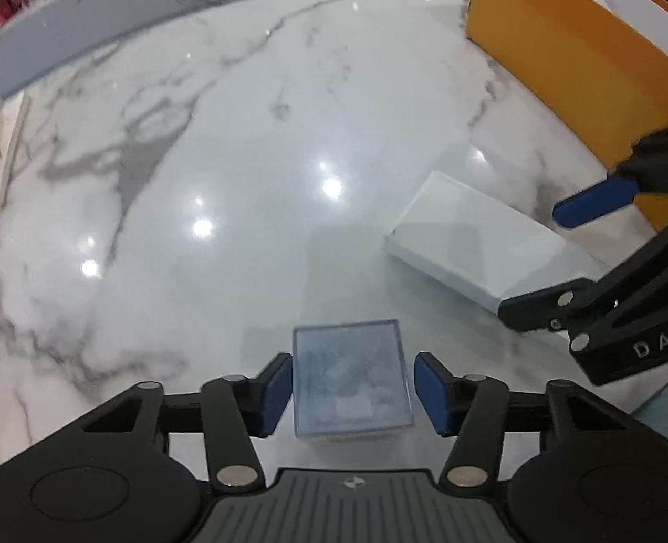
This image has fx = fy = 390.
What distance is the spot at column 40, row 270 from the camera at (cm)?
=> 23.2 centimetres.
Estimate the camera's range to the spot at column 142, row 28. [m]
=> 1.231 metres from the camera.
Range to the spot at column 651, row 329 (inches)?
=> Its depth is about 3.2 inches.
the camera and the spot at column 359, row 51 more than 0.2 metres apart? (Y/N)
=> Y
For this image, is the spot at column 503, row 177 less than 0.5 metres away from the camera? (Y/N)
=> Y
